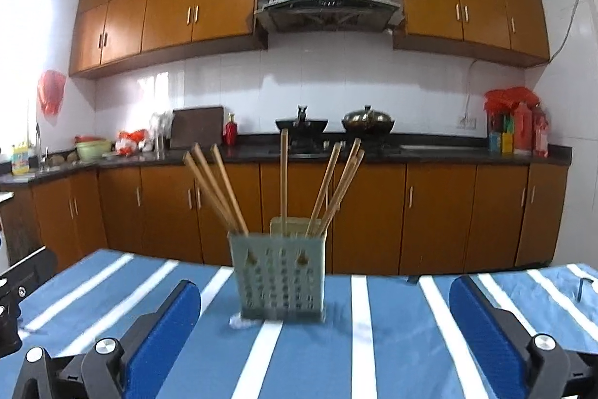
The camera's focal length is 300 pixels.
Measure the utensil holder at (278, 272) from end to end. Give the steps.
Physical span ≈ 15.1 cm
Opposite edges: (275, 320), (277, 217)
Span in pixels = √((277 − 275)² + (320 − 217)²) = 103 px
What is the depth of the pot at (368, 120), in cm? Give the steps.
Physical span ≈ 28.9 cm
Opposite edges: (343, 118), (394, 121)
Span in pixels = √((394 − 343)² + (121 − 118)²) = 51 px
Depth = focal length × physical span ÷ span in pixels = 300 × 28.9 ÷ 51 = 170.0 cm
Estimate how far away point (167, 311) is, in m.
0.084
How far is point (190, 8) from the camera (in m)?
1.466
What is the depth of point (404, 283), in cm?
51.8
